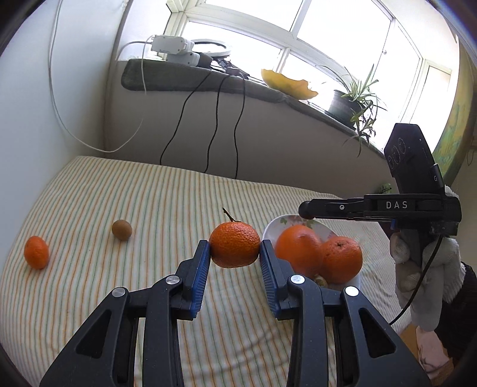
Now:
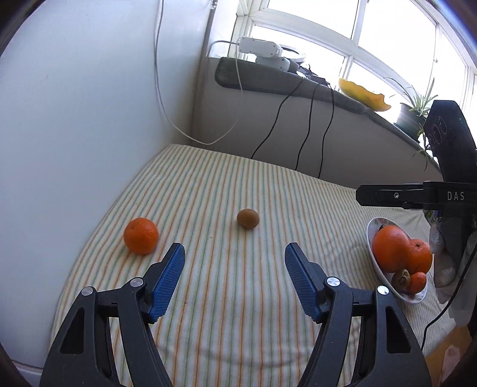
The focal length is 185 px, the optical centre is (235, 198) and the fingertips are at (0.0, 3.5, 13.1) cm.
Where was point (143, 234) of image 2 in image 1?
[33, 252]
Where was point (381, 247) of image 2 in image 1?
[284, 251]
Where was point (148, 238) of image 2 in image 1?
[37, 254]
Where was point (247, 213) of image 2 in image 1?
[119, 225]
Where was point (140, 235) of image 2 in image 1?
[31, 252]
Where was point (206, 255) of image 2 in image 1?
[84, 268]
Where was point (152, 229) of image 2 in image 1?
[41, 245]
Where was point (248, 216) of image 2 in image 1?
[120, 228]
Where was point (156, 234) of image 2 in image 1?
[44, 250]
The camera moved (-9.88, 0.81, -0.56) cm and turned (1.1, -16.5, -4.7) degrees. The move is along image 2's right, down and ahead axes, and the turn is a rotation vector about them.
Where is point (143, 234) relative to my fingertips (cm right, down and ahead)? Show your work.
Same point in image 1: (33, 252)
Lens distortion: too large to triangulate
Depth by eye ≈ 16.3 cm
Right of the camera ≈ -9.1 cm
Down from the camera ≈ 3.6 cm
Offset = (right, down, depth) - fingertips = (-9.1, 3.6, 16.3) - (0.0, 3.5, 13.1) = (-9.1, 0.1, 3.2) cm
Is that point where the fingertips would close? no
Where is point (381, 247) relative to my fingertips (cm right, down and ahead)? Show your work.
Same point in image 1: (284, 251)
Lens distortion: too large to triangulate
Depth by eye ≈ 19.2 cm
Right of the camera ≈ 20.5 cm
Down from the camera ≈ 6.8 cm
Offset = (right, down, depth) - fingertips = (20.5, 6.8, 19.2) - (0.0, 3.5, 13.1) = (20.5, 3.3, 6.1) cm
Is that point where the fingertips would close? no
